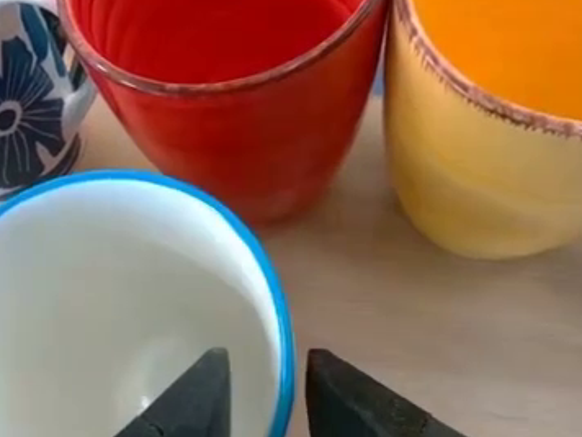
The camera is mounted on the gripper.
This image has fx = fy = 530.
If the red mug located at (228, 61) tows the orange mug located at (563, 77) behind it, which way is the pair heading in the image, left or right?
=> left
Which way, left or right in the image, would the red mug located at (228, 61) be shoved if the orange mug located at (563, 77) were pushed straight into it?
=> left
